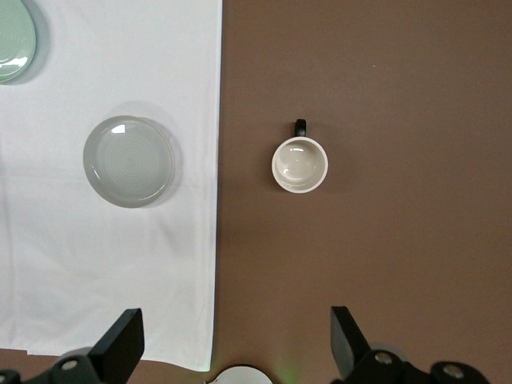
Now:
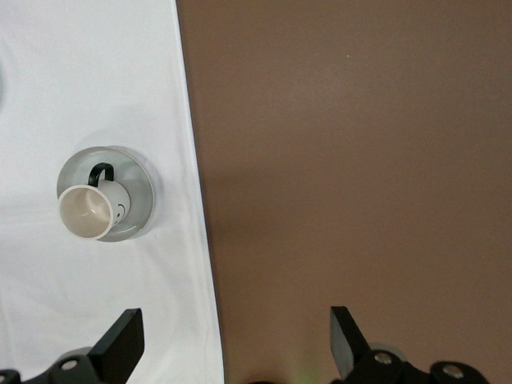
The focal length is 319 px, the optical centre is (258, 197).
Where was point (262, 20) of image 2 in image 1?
[299, 22]
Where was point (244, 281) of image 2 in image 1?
[245, 264]
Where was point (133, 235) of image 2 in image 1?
[147, 205]
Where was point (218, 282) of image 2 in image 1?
[220, 262]
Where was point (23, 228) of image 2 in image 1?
[45, 183]
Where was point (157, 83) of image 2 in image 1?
[194, 65]
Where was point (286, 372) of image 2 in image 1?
[271, 359]
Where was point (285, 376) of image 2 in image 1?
[269, 361]
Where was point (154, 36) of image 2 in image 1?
[198, 22]
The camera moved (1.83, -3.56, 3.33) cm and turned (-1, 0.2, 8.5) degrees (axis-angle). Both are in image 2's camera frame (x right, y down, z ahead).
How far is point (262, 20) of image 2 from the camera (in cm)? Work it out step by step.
Same point in image 1: (299, 22)
Lens distortion: small
With the camera's turn undone = (299, 22) rotated by (1, -0.2, -8.5) degrees = (271, 11)
Shift in x = 271 − 262 = 9 px, too small to triangulate
Estimated depth ≈ 52.5 cm
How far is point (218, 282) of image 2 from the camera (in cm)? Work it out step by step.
Same point in image 1: (220, 262)
Lens distortion: small
With the camera's turn undone = (220, 262) rotated by (1, -0.2, -8.5) degrees = (229, 261)
Shift in y = 261 − 282 = -21 px
Pixels from centre = 261 − 197 = 64 px
Depth = (focal length × move down − pixels from centre × move ahead) ÷ shift = (319 × (-3.56) − 64 × 3.33) ÷ (-21) = (-1135.64 − 213.12) ÷ (-21) = -1348.76 ÷ (-21) = 64.2 cm
